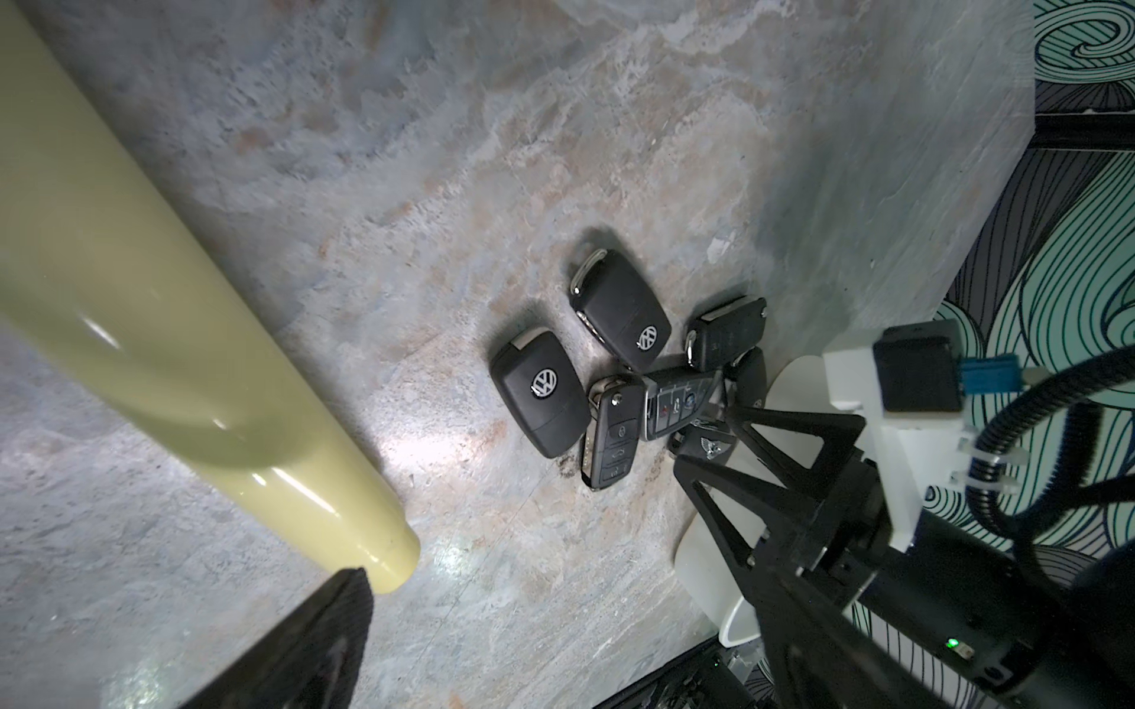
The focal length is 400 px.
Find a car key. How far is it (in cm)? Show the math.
Pixel: (616, 306)
Edge pixels: (593, 334), (648, 285)
Span in the image = √((648 - 593)² + (334 - 285)²) = 74 px
Actual span ≈ 3.5 cm
Depth = focal length × actual span / span in the image = 400 × 3.5 / 74 = 18.9 cm
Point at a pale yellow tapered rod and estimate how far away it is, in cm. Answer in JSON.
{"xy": [116, 293], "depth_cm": 7.8}
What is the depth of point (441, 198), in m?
0.14
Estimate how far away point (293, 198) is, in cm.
11.3
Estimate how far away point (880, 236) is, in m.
0.36
